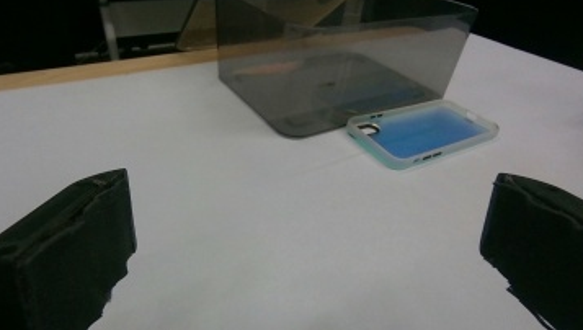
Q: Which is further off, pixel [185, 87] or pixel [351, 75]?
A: Pixel [185, 87]
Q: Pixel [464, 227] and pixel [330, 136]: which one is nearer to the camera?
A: Pixel [464, 227]
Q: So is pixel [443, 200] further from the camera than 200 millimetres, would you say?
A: Yes
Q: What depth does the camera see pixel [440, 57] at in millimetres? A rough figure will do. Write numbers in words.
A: Three hundred seventy millimetres
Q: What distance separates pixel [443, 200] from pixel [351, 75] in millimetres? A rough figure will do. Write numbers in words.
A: One hundred twenty-nine millimetres
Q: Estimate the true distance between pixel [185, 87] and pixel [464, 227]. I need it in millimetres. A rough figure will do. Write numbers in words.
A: Three hundred five millimetres
